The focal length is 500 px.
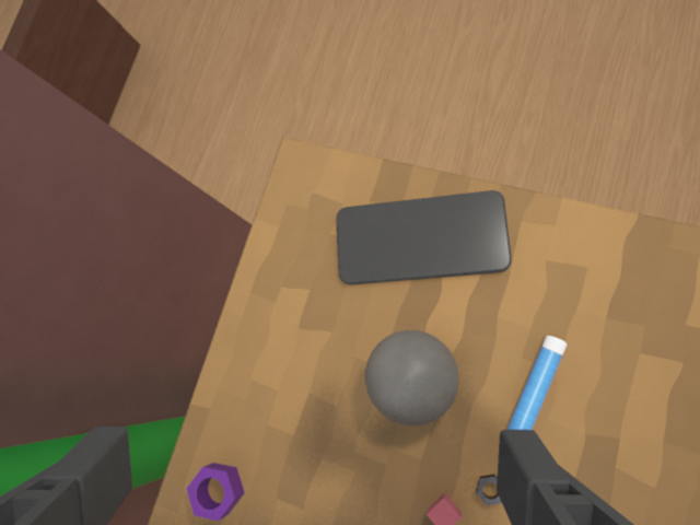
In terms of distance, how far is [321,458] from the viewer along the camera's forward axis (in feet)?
1.384

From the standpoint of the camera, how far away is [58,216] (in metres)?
0.657

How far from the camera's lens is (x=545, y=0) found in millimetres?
1362

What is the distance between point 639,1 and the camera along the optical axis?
1.306 metres

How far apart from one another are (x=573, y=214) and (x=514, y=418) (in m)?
0.175

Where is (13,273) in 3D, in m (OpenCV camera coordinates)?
(-0.416, 0.014, 0.617)

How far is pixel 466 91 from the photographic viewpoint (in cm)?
135.6

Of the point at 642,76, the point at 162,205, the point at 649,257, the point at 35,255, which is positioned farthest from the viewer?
the point at 642,76

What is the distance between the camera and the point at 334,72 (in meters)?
1.453

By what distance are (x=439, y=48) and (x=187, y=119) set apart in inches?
30.49

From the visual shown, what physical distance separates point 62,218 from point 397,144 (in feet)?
2.977

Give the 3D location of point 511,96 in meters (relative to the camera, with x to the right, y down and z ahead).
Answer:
(0.429, -0.440, 1.326)

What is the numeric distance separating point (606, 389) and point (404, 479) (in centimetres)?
17.4

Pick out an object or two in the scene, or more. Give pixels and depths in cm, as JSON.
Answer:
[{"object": "marker", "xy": [537, 384], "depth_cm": 38.4}, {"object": "ball", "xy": [411, 377], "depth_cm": 35.0}, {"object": "cube", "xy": [444, 511], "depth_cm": 37.7}, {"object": "phone", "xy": [423, 238], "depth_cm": 43.4}, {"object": "nut", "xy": [482, 494], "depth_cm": 38.1}]

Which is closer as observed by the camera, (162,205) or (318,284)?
(318,284)

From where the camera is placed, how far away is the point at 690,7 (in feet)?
4.184

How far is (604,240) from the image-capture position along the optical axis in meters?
0.410

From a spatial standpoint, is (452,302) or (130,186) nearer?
(452,302)
